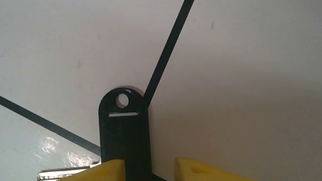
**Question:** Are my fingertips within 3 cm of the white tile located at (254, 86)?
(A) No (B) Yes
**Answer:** (A) No

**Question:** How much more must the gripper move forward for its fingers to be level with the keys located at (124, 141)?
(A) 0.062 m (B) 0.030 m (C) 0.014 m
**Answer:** (C) 0.014 m

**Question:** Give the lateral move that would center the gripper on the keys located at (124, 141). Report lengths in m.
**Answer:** left: 0.011 m

